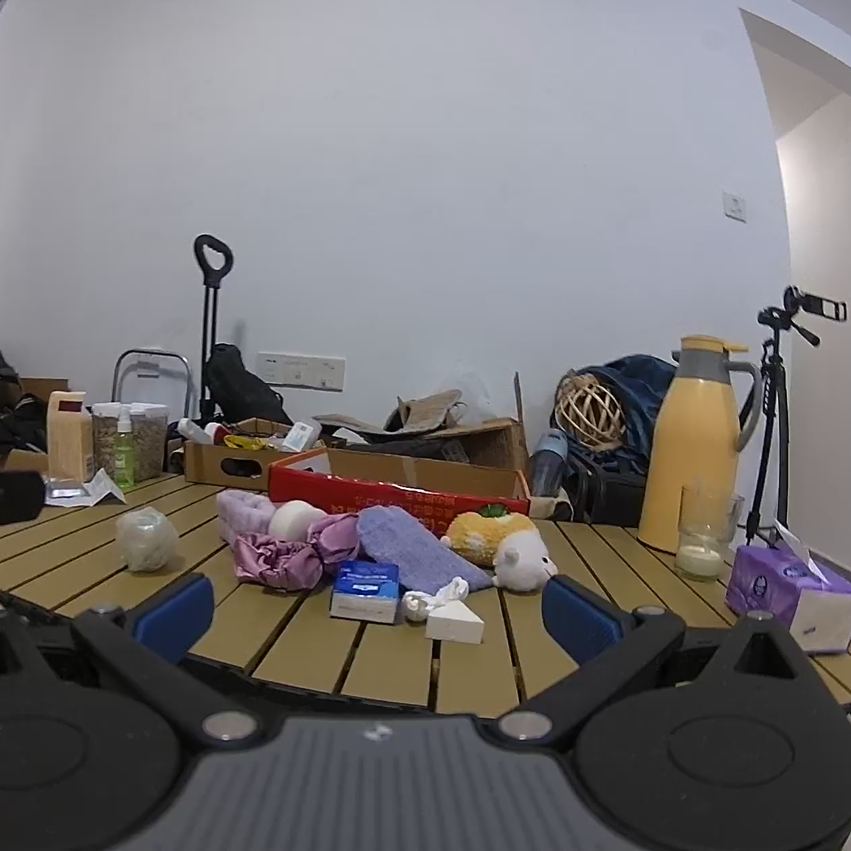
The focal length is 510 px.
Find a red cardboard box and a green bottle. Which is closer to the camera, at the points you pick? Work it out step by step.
Red cardboard box: pixel (338, 482), depth: about 61.1 cm
Green bottle: pixel (124, 442), depth: about 72.5 cm
Comparison: 61.1 < 72.5
Closer: red cardboard box
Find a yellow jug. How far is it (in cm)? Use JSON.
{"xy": [700, 439], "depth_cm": 58.3}
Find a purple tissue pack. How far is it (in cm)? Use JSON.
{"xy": [797, 589], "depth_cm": 30.5}
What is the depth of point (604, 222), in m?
1.21
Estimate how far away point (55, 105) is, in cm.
134.6
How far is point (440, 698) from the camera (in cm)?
28.9
